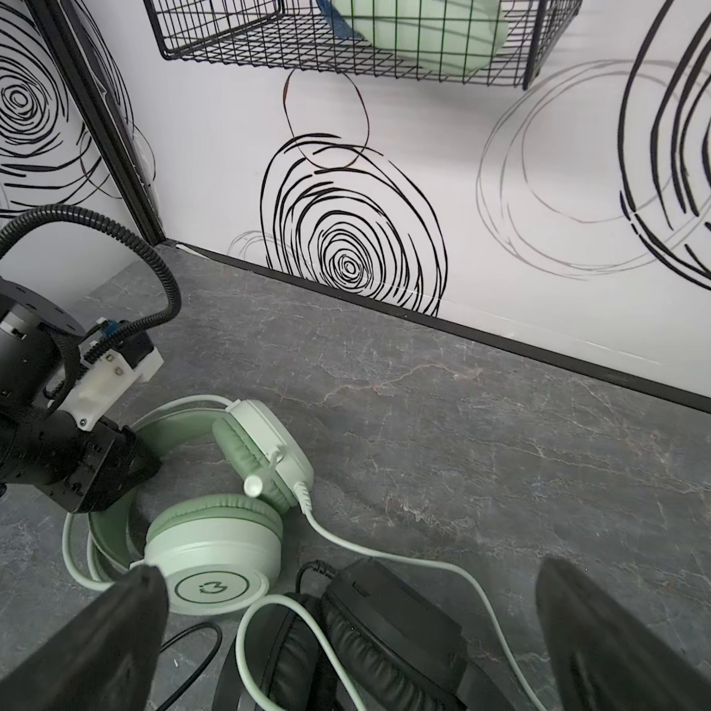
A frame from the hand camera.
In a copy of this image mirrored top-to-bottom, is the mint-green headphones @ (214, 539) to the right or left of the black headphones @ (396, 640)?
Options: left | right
left
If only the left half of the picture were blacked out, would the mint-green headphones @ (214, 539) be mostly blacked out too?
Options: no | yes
yes
